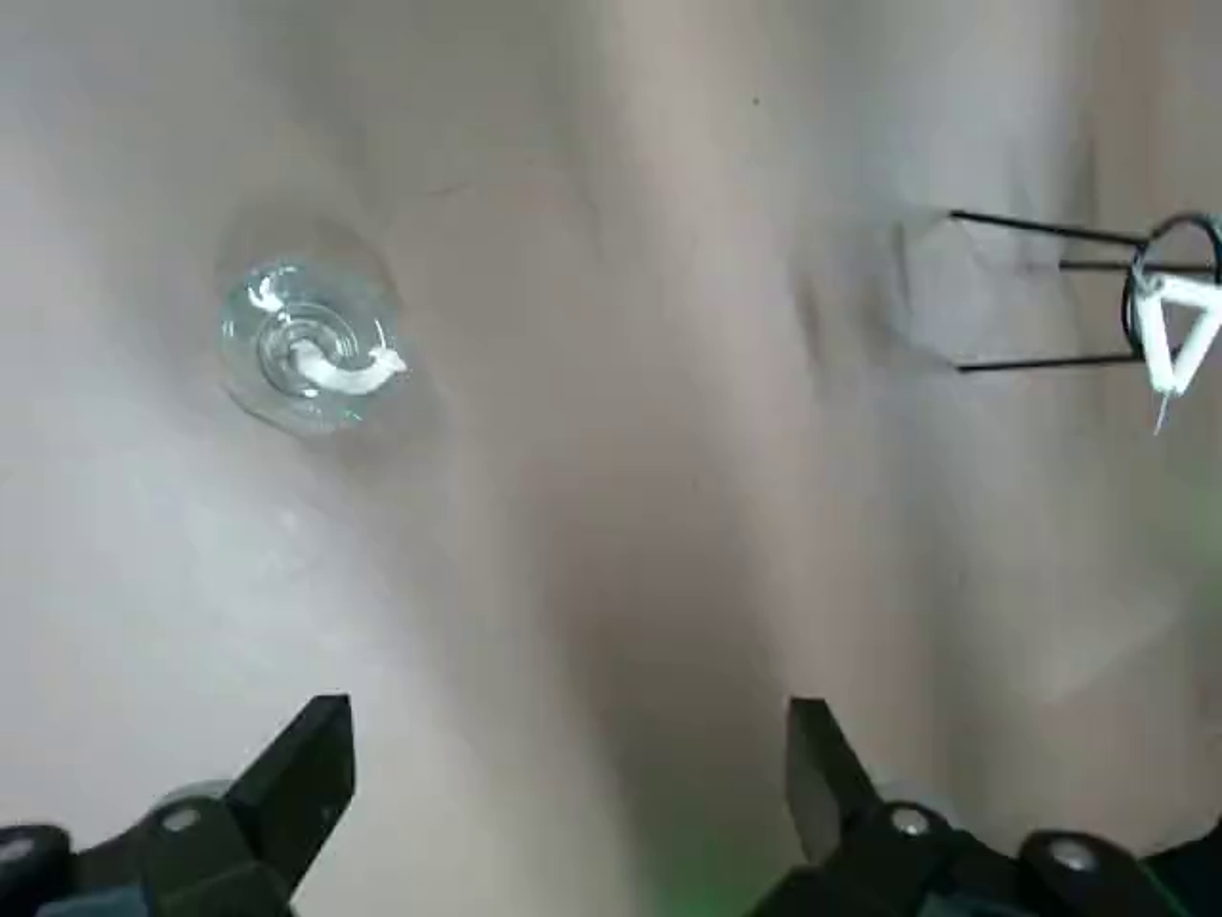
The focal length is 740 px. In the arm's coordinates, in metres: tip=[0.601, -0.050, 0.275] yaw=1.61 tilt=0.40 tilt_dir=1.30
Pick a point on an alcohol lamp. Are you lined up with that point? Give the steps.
Alcohol lamp: pixel (304, 346)
Spot straight below the gripper: (419, 447)
Offset right in the picture: about -0.053 m
Offset up in the picture: about 0.057 m
Picture right, in the arm's axes = (cos(yaw), sin(yaw)) = (cos(1.61), sin(1.61)) = (-0.039, 0.999)
Picture up, in the arm's axes = (-sin(yaw), cos(yaw)) = (-0.999, -0.039)
Move = offset right * picture right + offset up * picture up = -0.053 * (-0.039, 0.999) + 0.057 * (-0.999, -0.039) = (-0.055, -0.055) m
Target = tip + move = (0.601, -0.050) + (-0.055, -0.055) = (0.546, -0.105) m
Distance to move = sqrt((-0.055)^2 + (-0.055)^2) = 0.078 m
Lined up (within 0.02 m)? 0.078 >= 0.02, so no
